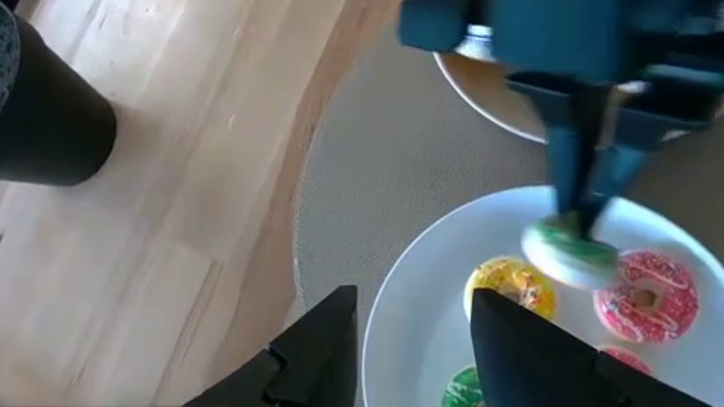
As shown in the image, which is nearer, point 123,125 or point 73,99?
point 73,99

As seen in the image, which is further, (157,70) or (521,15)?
(157,70)

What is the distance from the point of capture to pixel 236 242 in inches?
13.25

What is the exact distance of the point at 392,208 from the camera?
1.024 feet

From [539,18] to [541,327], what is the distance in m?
0.097

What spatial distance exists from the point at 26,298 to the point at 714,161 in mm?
470

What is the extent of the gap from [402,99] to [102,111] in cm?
22.9

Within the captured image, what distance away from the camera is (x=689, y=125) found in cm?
17.1

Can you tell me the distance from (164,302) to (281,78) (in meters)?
0.178

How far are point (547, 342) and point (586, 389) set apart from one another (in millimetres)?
15

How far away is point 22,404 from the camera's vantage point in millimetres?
348

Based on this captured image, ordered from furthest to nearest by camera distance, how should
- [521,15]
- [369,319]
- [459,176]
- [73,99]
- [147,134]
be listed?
[147,134] > [73,99] > [459,176] > [369,319] > [521,15]

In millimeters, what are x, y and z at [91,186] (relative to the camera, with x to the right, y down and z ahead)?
(-207, -13, 384)

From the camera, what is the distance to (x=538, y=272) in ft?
0.858

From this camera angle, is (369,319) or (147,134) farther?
(147,134)

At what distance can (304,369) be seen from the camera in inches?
2.62

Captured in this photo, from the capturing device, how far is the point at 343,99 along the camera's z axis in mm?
343

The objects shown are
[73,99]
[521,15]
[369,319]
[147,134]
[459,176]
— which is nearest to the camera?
[521,15]

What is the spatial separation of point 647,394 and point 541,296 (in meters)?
0.205

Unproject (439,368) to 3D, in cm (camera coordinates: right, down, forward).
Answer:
(4.3, 9.2, 26.9)

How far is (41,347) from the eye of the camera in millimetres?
356

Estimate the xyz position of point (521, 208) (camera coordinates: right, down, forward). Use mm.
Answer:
(89, 3, 273)

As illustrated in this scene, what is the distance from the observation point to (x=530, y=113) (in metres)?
0.284
